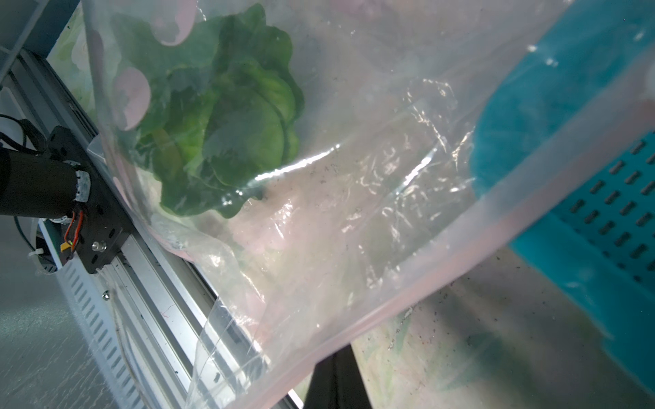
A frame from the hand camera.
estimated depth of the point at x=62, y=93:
33.3 centimetres
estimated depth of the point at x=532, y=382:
14.2 centimetres
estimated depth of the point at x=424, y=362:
16.0 centimetres
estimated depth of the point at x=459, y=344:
15.5 centimetres
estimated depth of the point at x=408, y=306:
16.0 centimetres
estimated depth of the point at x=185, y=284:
22.7 centimetres
